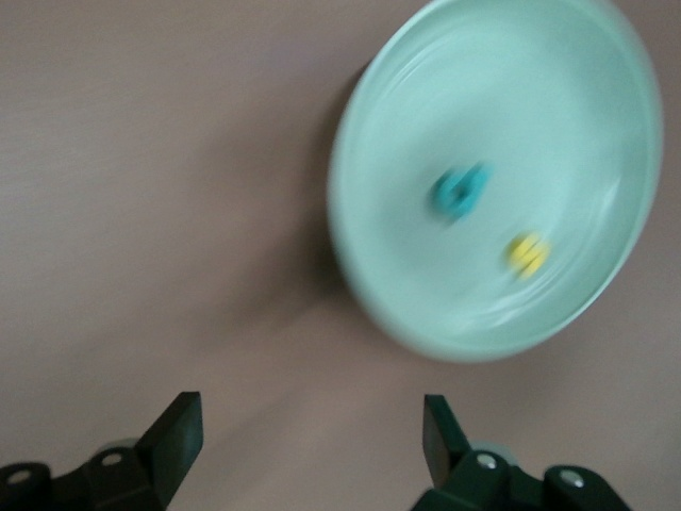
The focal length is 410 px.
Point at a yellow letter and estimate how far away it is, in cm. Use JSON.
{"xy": [526, 253], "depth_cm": 25.6}
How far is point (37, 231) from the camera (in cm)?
19.2
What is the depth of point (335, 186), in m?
0.199
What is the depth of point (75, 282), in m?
0.202
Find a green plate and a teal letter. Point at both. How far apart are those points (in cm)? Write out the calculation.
Green plate: pixel (532, 96), depth ≈ 23.1 cm
Teal letter: pixel (462, 191), depth ≈ 23.1 cm
Difference in the image plane ≈ 6.7 cm
Depth difference = 23.1 − 23.1 = 0.0 cm
Total distance = √(difference in the image plane² + depth difference²) = √(6.7² + 0.0²) = 6.7 cm
